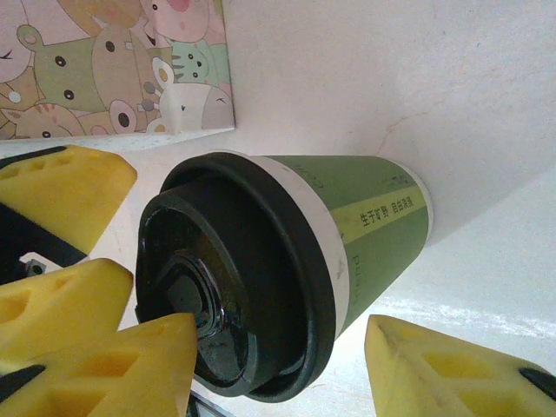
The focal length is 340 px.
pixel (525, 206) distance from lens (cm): 14.8
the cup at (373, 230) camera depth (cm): 12.3
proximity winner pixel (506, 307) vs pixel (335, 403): pixel (506, 307)
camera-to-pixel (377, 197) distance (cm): 13.4
